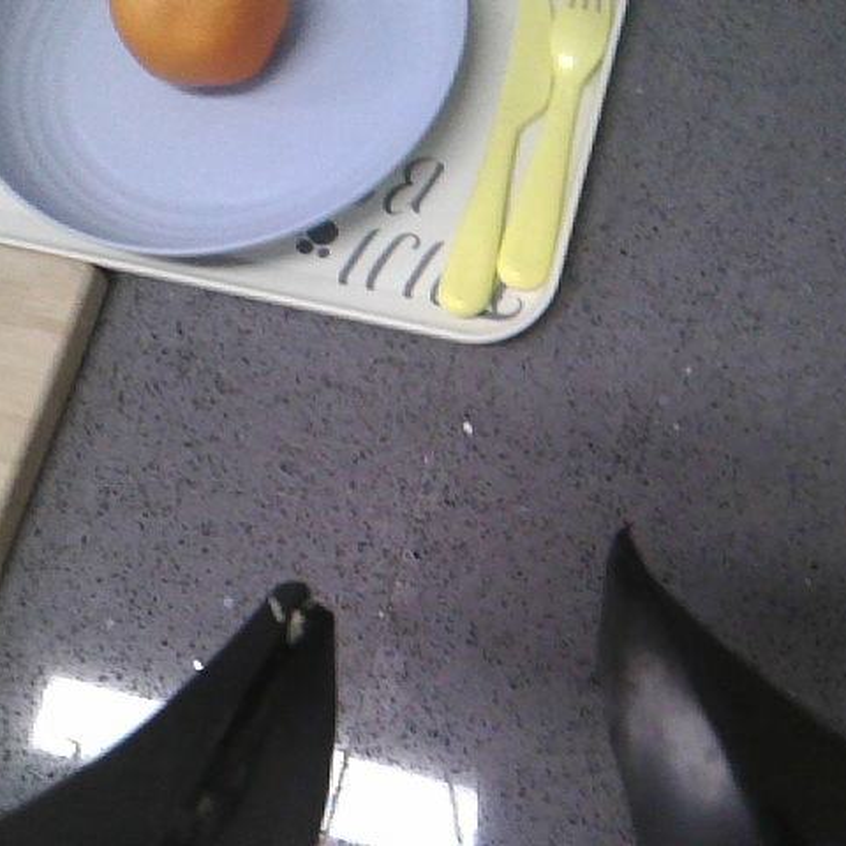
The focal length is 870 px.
In the camera image, which side of the orange @ [192, 43], right or left, is the one nearer the gripper? Answer: right
If the photo were flipped horizontally, which side would the orange @ [192, 43] be on, right or left? Answer: right
